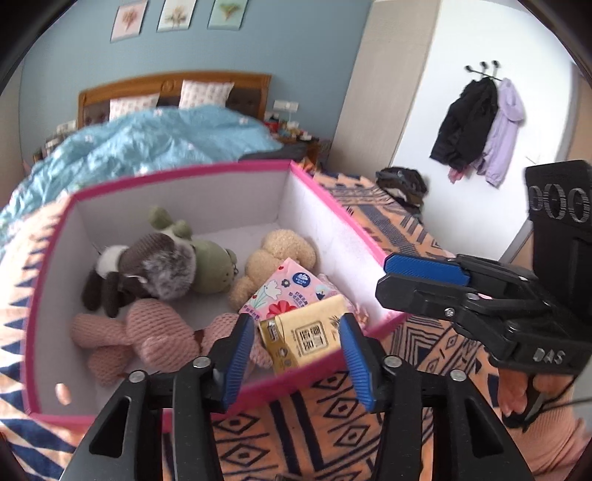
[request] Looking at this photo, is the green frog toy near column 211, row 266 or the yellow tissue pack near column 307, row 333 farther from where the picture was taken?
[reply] the green frog toy
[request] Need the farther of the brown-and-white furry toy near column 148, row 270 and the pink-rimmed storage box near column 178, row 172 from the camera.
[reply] the pink-rimmed storage box
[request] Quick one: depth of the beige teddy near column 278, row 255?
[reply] 25 centimeters
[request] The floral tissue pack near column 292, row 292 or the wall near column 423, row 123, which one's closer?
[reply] the floral tissue pack
